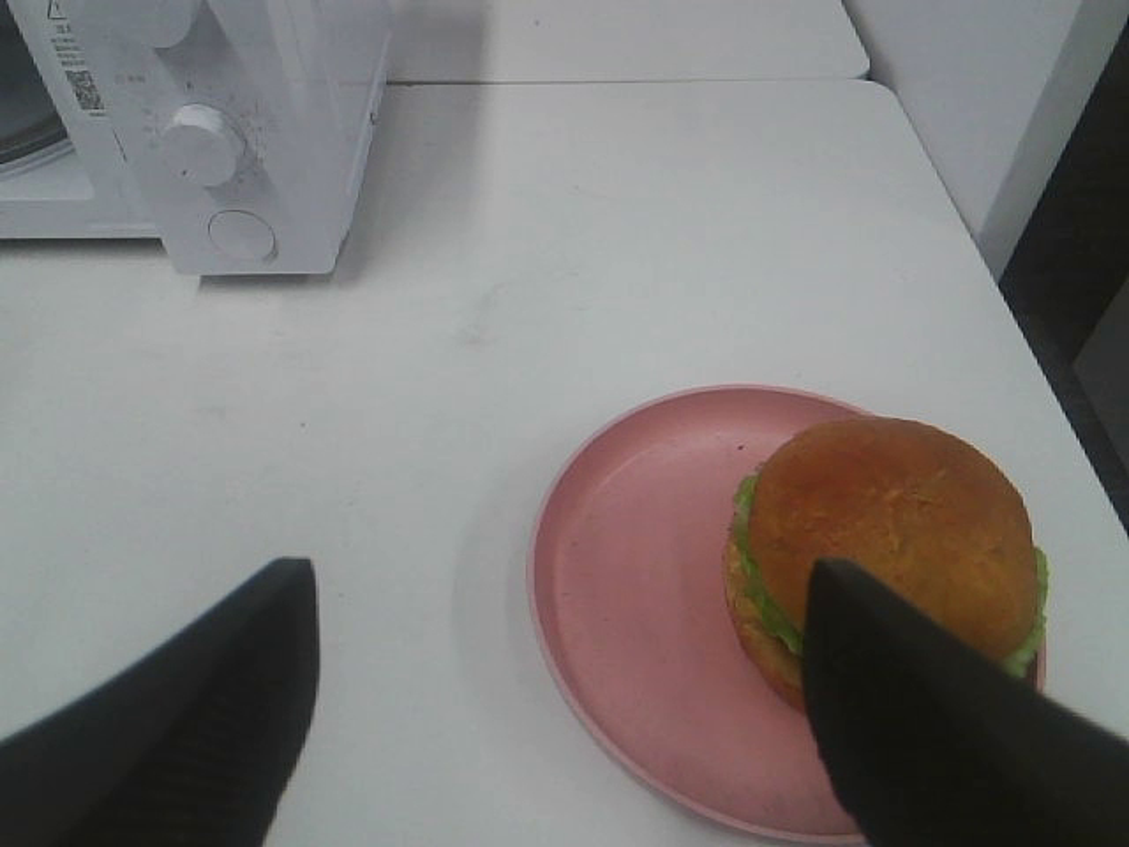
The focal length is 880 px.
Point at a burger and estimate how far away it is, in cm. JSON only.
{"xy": [882, 549], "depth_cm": 29.4}
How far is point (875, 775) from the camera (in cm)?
10.0
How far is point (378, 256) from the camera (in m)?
0.56
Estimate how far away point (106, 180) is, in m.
0.47
